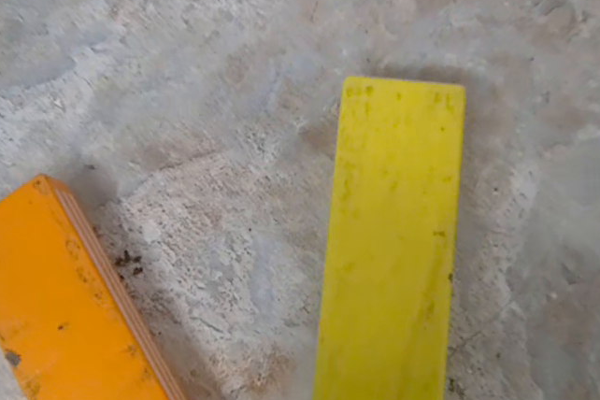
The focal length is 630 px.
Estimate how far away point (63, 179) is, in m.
0.169
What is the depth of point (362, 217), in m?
0.150
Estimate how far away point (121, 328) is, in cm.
15.0
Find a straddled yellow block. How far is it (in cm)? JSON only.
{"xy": [393, 205], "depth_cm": 14.9}
